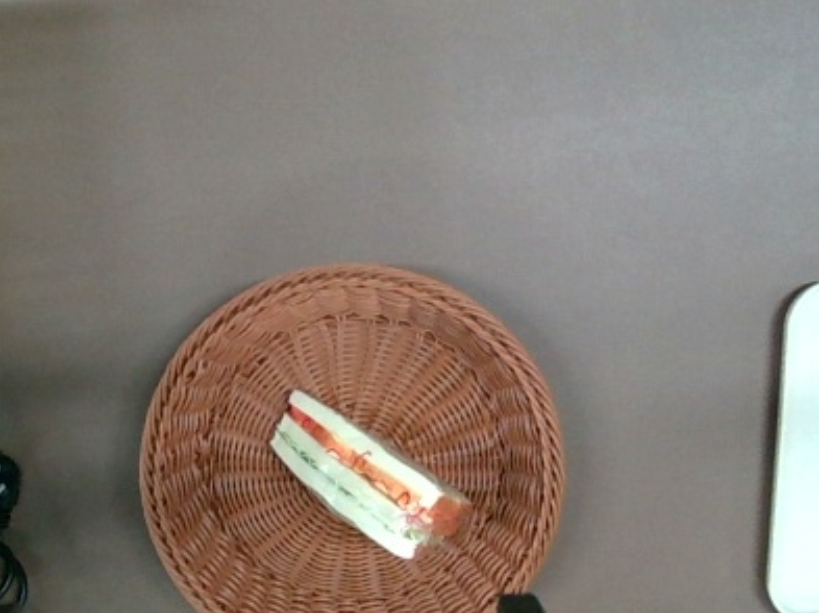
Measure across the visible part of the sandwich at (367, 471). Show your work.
Physical span ≈ 5.4 cm
Opposite edges: (339, 514), (384, 446)
Span in pixels = sqrt((384 - 339)^2 + (514 - 446)^2) = 82 px
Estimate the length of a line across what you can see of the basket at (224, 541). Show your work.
Physical span ≈ 29.3 cm
Opposite edges: (140, 471), (563, 471)
Span in pixels = 563 - 140 = 423 px
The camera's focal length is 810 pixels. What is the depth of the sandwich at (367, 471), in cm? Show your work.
Depth = focal length * physical span / span in pixels = 810 * 5.4 / 82 = 53.3 cm
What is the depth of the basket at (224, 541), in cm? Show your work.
Depth = focal length * physical span / span in pixels = 810 * 29.3 / 423 = 56.1 cm
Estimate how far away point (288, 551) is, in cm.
60.9
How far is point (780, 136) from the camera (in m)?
0.572
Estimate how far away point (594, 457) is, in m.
0.610
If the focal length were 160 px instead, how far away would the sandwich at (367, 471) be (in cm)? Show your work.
Depth = focal length * physical span / span in pixels = 160 * 5.4 / 82 = 10.5 cm
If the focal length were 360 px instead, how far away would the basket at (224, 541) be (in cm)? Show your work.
Depth = focal length * physical span / span in pixels = 360 * 29.3 / 423 = 24.9 cm
